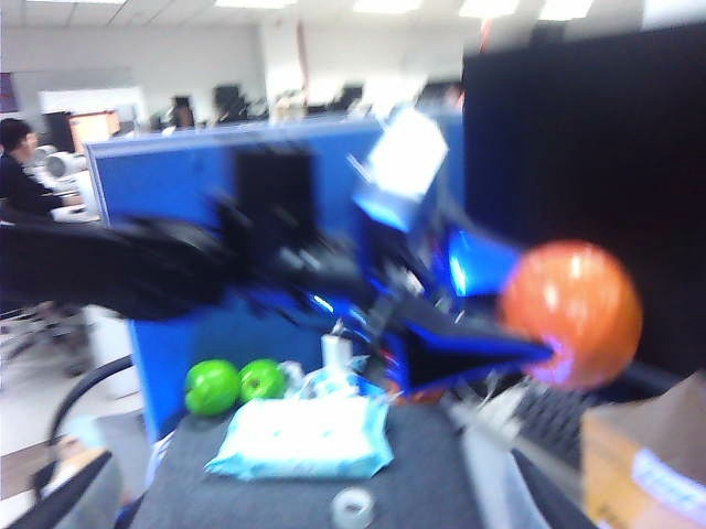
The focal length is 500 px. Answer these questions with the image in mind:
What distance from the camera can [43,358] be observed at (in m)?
2.681

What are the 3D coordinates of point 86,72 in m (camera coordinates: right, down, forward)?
(-2.291, -1.604, 4.233)

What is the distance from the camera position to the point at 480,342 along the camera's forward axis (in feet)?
0.881

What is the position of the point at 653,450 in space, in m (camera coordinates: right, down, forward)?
(0.203, 0.129, 0.348)

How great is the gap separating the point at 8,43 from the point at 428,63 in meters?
3.543

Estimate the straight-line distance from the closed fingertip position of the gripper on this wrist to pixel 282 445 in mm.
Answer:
608

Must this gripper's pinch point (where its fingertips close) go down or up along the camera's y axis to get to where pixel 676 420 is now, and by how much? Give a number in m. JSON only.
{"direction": "down", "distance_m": 0.073}

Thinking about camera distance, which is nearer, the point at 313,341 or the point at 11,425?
the point at 313,341

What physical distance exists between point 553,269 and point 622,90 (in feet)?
1.098

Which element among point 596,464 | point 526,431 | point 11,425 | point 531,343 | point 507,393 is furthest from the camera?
point 11,425

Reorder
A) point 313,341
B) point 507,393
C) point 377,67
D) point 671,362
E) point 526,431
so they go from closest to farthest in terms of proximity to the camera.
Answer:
1. point 671,362
2. point 526,431
3. point 507,393
4. point 313,341
5. point 377,67

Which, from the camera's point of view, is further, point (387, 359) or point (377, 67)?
point (377, 67)

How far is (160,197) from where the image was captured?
2.371ft

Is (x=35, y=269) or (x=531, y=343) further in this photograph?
(x=35, y=269)

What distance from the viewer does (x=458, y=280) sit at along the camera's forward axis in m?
0.345

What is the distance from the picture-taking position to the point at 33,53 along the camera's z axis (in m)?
4.079

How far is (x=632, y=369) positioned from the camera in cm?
56.6

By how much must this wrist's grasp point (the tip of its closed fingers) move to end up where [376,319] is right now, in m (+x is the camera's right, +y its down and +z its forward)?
(0.018, -0.007, 0.169)

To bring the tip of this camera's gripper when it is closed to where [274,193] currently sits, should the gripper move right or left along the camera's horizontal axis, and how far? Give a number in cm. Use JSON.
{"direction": "left", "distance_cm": 4.5}

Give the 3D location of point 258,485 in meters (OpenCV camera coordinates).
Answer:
(-0.129, 0.286, 0.647)

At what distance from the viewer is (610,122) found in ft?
1.722

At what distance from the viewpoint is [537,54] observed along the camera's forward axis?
579 mm

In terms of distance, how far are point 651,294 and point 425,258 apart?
0.324 m

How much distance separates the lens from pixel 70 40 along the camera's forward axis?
164.52 inches

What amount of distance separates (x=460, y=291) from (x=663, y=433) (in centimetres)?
17.3

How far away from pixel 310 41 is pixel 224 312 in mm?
4413

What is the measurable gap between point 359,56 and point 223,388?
4.494 metres
